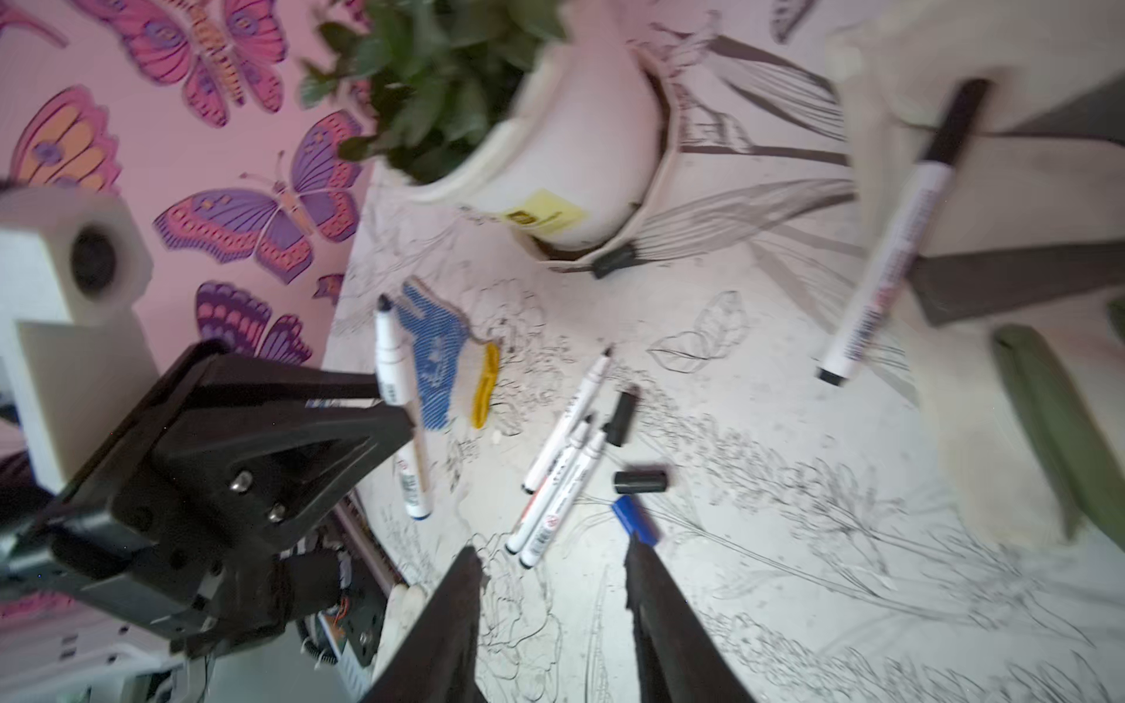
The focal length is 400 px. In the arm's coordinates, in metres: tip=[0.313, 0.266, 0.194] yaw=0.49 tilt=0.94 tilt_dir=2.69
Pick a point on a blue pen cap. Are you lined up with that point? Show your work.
Blue pen cap: pixel (634, 521)
Where the gripper would land if lowered straight down: (740, 497)
Offset right in the picture ≈ -0.064 m
Offset up in the picture ≈ -0.017 m
Picture right, in the arm's axes = (cos(yaw), sin(yaw)) = (cos(0.49), sin(0.49)) = (0.882, 0.471)
Picture up, in the arm's axes = (-sin(yaw), cos(yaw)) = (-0.471, 0.882)
Move = offset right · picture right + offset up · picture up = -0.064 · (0.882, 0.471) + (-0.017) · (-0.471, 0.882) = (-0.048, -0.045) m
Target = tip + move = (0.313, 0.266) + (-0.048, -0.045) = (0.265, 0.221) m
Distance to move = √((-0.048)² + (-0.045)²) = 0.066 m
Lined up (within 0.02 m)? 0.066 ≥ 0.02, so no
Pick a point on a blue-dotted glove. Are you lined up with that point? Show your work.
Blue-dotted glove: pixel (454, 362)
Where the gripper would land if lowered straight down: (740, 497)
Offset right in the picture ≈ -0.250 m
Offset up in the picture ≈ 0.106 m
Picture right, in the arm's axes = (cos(yaw), sin(yaw)) = (cos(0.49), sin(0.49)) = (0.882, 0.471)
Picture up, in the arm's axes = (-sin(yaw), cos(yaw)) = (-0.471, 0.882)
Move = offset right · picture right + offset up · picture up = -0.250 · (0.882, 0.471) + 0.106 · (-0.471, 0.882) = (-0.270, -0.024) m
Target = tip + move = (0.313, 0.266) + (-0.270, -0.024) = (0.043, 0.242) m
Distance to move = √((-0.270)² + (-0.024)²) = 0.271 m
Lined up (within 0.02 m)? 0.271 ≥ 0.02, so no
